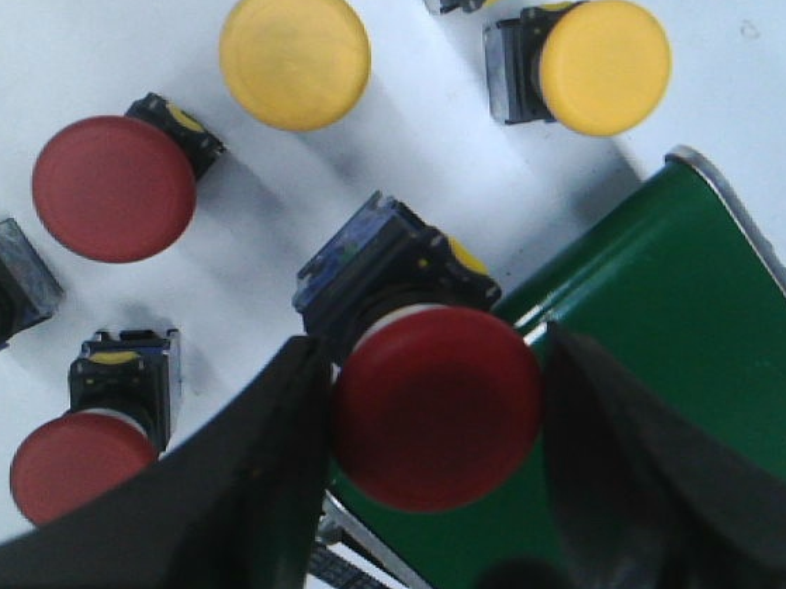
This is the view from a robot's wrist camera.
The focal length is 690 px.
### Determine the physical width of the yellow button near (294, 42).
About 3.7cm.

### What is the depth value of the red button near (113, 180)?
It's 17.5cm away.

### Give the depth of the yellow button near (294, 42) relative to the camera.
Depth: 17.5cm.

